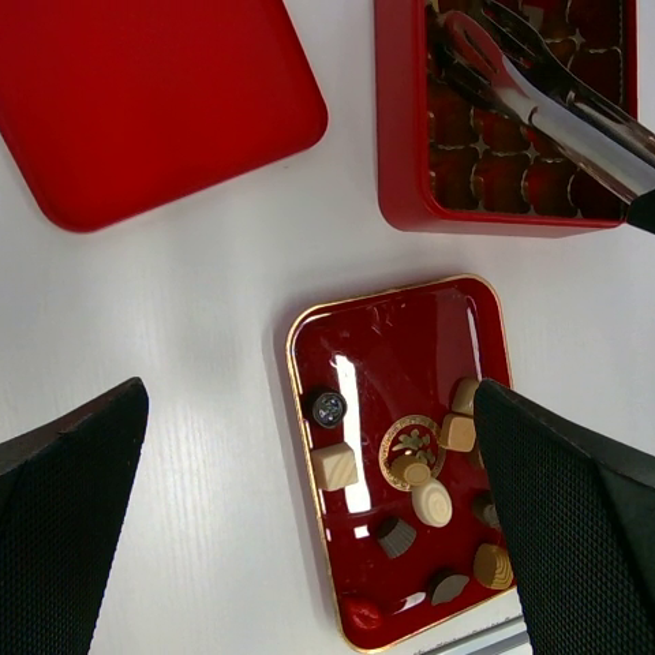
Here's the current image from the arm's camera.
From the red lid at <127, 105>, the jaws are off to the right as seen in the photo.
For the red lid at <127, 105> to get to the red box at <425, 176>, it must be dragged across the image to the right.
